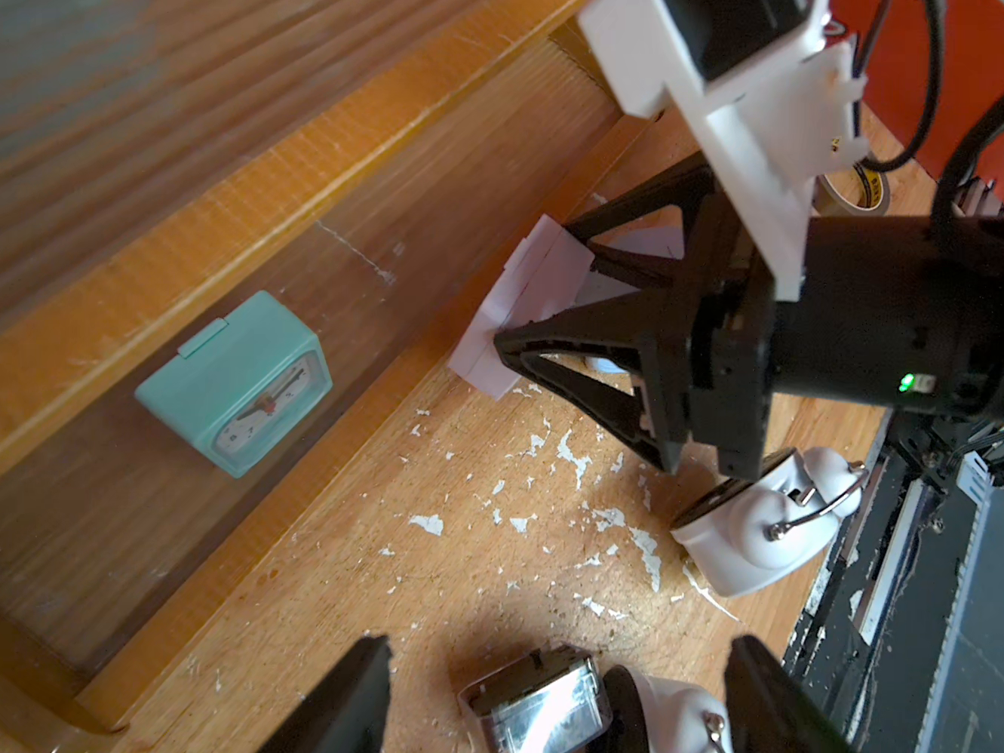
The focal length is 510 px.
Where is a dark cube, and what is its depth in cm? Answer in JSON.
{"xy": [537, 711], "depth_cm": 21.8}
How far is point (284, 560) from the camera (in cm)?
25.1
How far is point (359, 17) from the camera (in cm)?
35.6
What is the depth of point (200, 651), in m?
0.23
